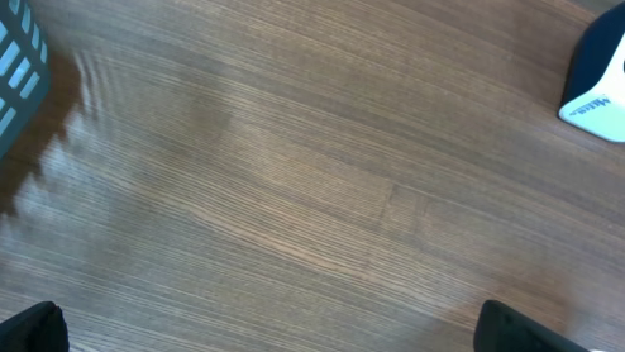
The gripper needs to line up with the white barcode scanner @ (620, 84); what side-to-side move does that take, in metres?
0.319 to the right

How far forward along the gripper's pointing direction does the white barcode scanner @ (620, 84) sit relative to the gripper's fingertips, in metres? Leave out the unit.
0.301

